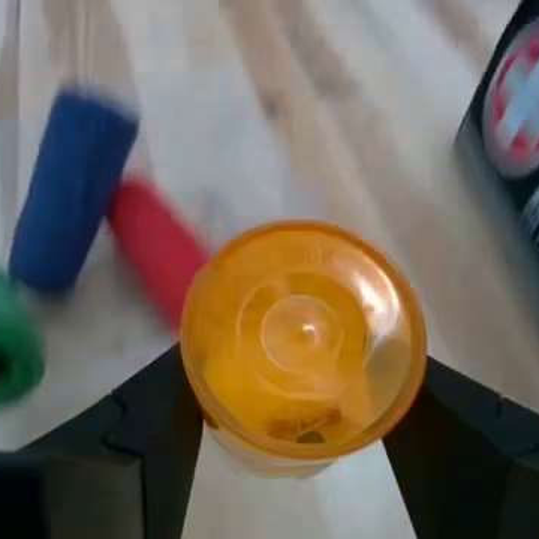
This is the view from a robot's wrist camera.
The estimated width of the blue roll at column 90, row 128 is 3.8 centimeters.
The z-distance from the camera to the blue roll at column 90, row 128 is 22.5 centimeters.
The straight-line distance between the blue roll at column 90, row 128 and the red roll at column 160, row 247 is 6.5 centimeters.
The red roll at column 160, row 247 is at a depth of 24.4 centimeters.
